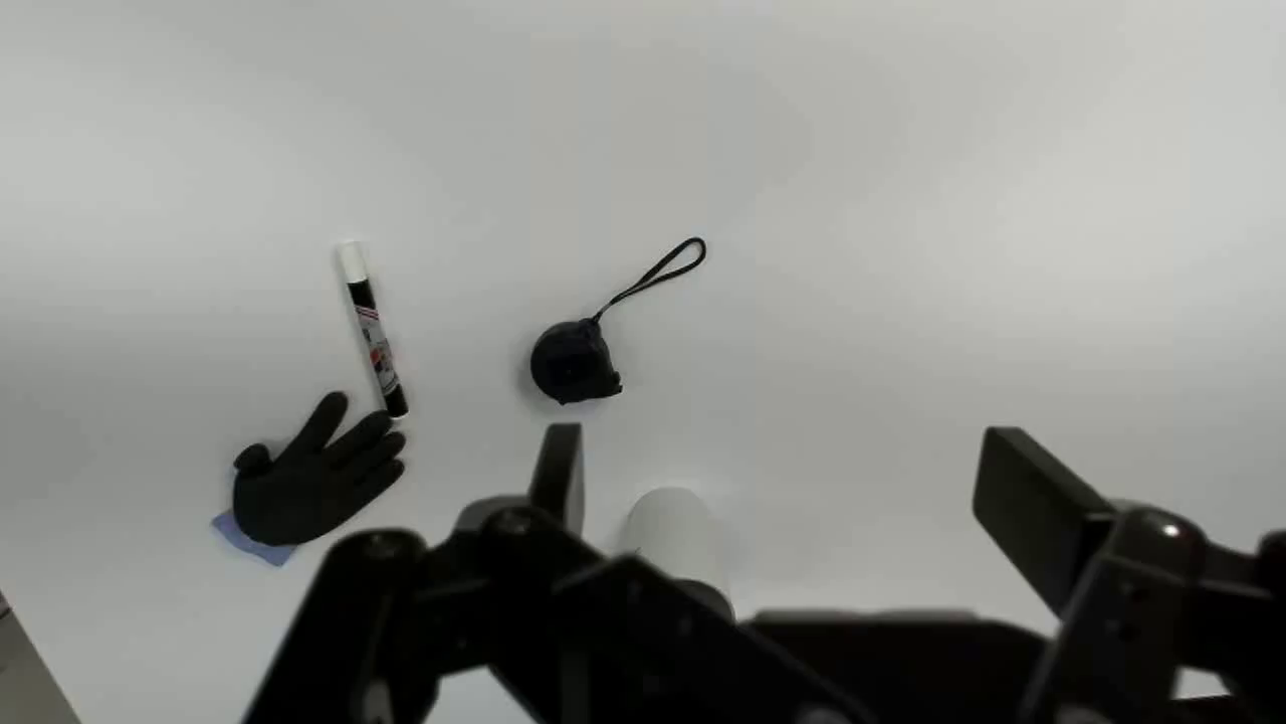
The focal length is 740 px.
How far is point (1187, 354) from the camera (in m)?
0.616
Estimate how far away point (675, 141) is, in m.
0.528
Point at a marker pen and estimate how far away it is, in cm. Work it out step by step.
Pixel: (376, 330)
Edges: (345, 242), (397, 418)
Apparent size = sqrt((397 - 345)**2 + (418 - 242)**2) = 184 px
Actual size ~ 14.5 cm
Distance = focal length * actual size / apparent size = 740 * 14.5 / 184 = 58.3 cm
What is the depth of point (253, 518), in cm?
62.0
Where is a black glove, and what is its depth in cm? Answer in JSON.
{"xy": [301, 487], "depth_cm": 61.6}
